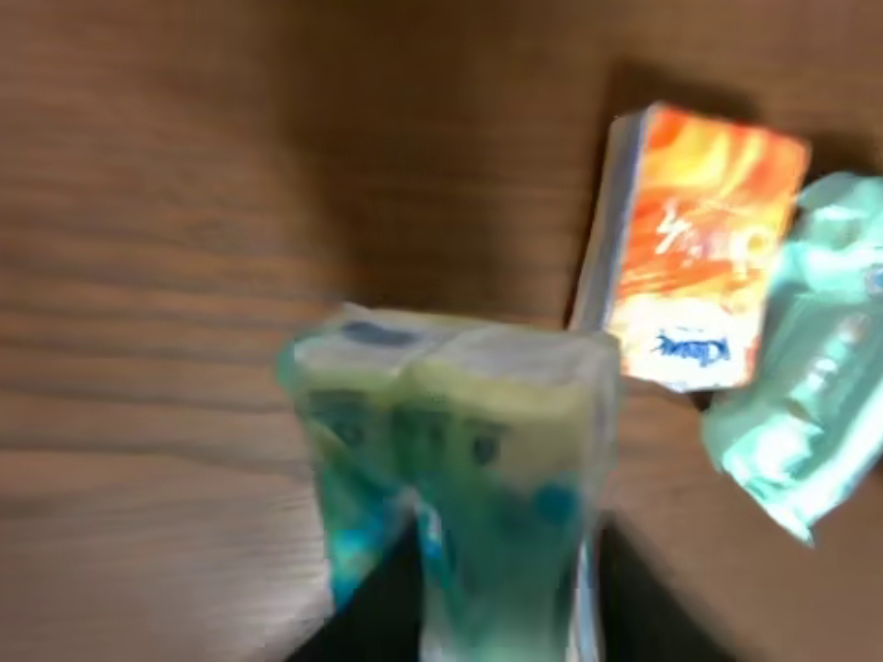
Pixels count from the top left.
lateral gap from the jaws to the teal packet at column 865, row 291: right: 10.9 cm
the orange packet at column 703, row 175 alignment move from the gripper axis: right: 5.4 cm / up: 3.9 cm
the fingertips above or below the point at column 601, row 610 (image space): above
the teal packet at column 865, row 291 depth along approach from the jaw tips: 9.5 cm
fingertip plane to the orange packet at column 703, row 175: 9.2 cm
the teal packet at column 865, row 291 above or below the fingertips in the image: above
